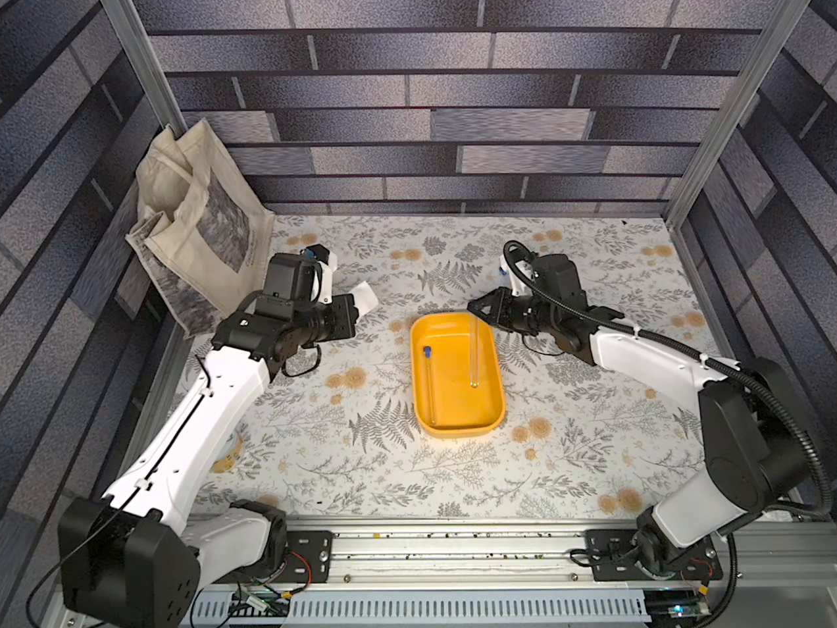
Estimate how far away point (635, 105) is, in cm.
104.3
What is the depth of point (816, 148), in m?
0.81
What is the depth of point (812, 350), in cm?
82.3
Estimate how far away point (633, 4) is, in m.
0.88
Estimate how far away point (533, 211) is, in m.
1.27
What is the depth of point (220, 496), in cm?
81.8
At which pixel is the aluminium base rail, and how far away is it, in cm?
(408, 561), 76.7 cm
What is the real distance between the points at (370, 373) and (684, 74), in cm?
88.9
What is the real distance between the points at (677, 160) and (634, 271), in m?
0.29
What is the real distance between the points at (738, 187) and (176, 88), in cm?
120.8
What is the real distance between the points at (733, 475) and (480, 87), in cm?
81.1
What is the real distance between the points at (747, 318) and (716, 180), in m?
0.33
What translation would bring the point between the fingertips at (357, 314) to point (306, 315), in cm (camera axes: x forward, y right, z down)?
-15.4, -4.9, -1.7
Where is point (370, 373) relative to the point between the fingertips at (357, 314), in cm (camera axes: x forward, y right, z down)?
15.0, 0.5, 13.5
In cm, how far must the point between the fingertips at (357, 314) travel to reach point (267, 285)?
23.2
